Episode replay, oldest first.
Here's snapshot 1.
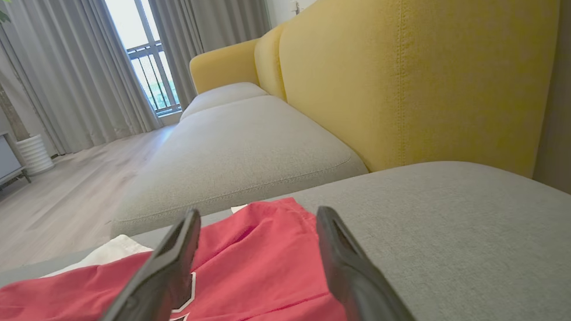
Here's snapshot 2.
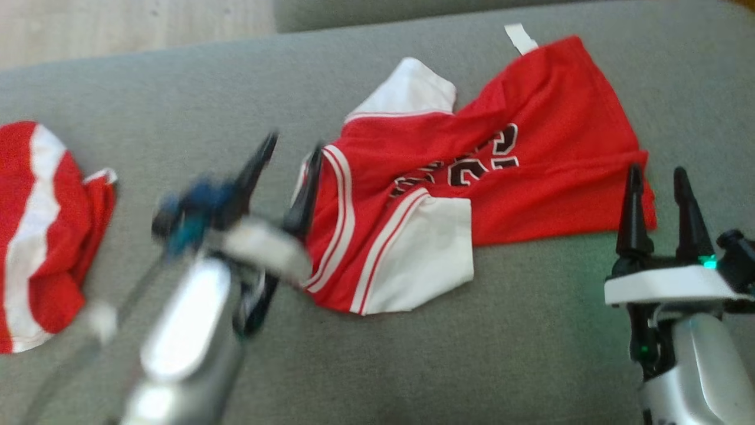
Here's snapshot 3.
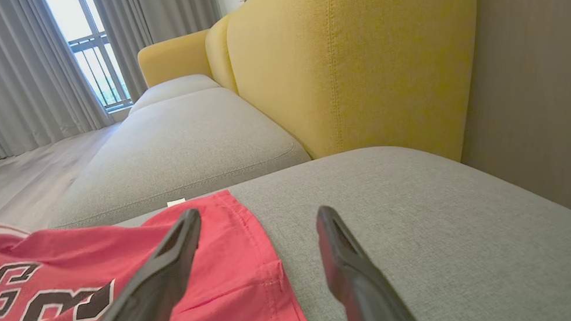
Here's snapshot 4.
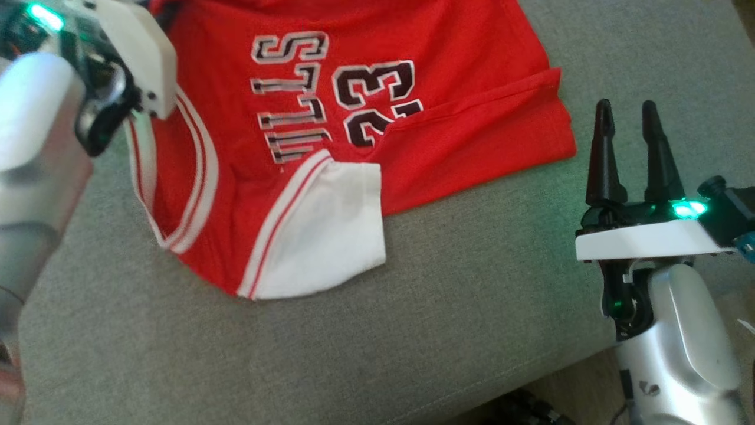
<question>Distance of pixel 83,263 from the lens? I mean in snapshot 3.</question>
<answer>0.8 feet.</answer>
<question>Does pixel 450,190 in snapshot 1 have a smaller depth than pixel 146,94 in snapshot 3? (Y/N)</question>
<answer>Y.</answer>
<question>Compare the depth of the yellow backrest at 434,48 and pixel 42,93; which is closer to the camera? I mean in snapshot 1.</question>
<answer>The yellow backrest at 434,48.</answer>
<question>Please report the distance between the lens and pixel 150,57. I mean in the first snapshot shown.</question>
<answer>11.2 feet.</answer>
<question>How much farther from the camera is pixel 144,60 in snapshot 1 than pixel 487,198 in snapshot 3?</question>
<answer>10.2 feet.</answer>
